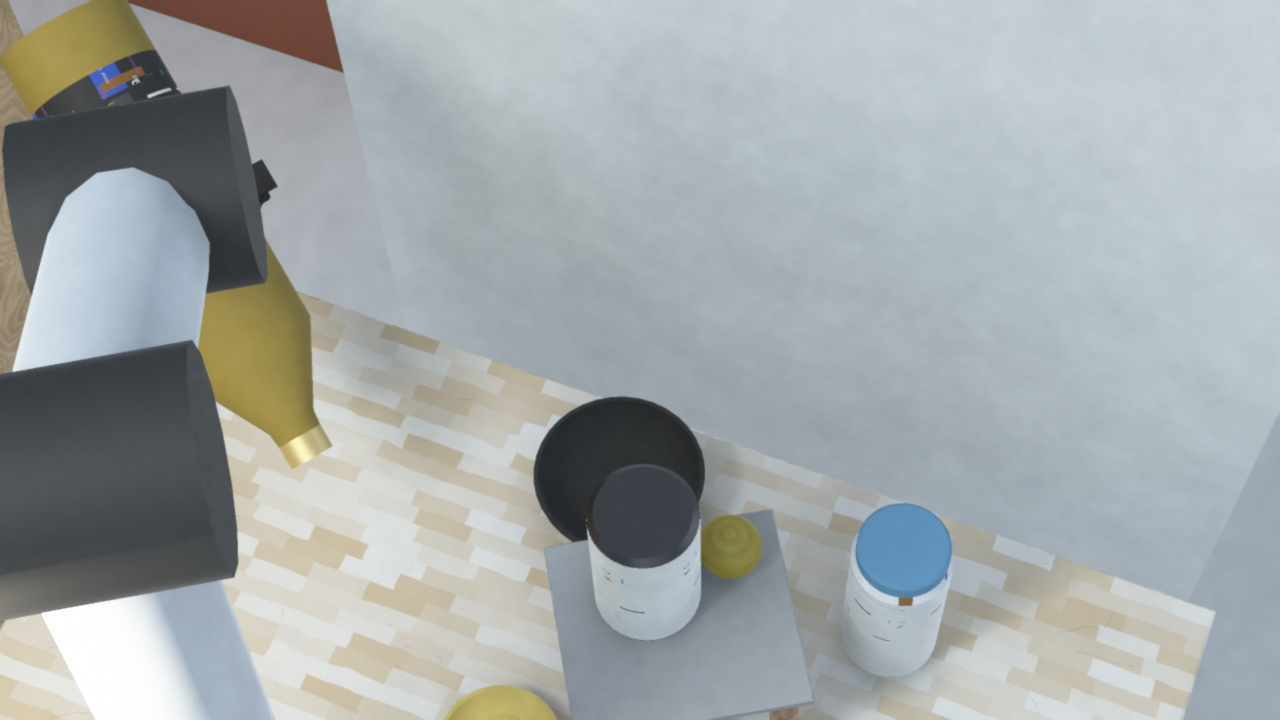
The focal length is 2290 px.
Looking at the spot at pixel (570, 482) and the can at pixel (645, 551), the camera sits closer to the can at pixel (645, 551).
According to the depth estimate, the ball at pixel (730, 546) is 1.40 m from the camera.
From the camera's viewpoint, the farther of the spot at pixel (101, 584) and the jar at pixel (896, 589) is the jar at pixel (896, 589).
